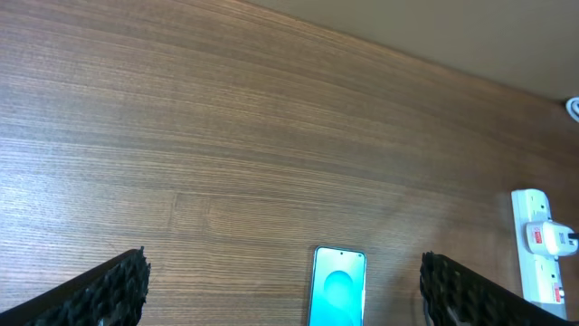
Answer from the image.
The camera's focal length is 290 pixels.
> Let me know how far beyond point (x=327, y=158) point (x=362, y=68) sits along the viewing direction.
A) 91 mm B) 61 mm
B)
> What is the distance between the camera and point (x=436, y=228)?
A) 4370 mm B) 2025 mm C) 435 mm D) 938 mm
C)
> Tell me the distance between the camera and point (x=393, y=57).
A) 496 mm B) 280 mm
A)
> What distance separates point (x=498, y=70) from the camera?
A) 1433 mm B) 881 mm C) 542 mm D) 334 mm
C)
> In this image, which is closer: point (x=79, y=177) or point (x=508, y=62)?
A) point (x=508, y=62) B) point (x=79, y=177)
B)
> Checking: how far is point (x=498, y=70) from point (x=393, y=57)?
A) 219 mm B) 420 mm C) 114 mm D) 804 mm
A)
> I want to know how far point (x=327, y=158) is from point (x=436, y=228).
A) 135 mm B) 292 mm C) 198 mm
C)
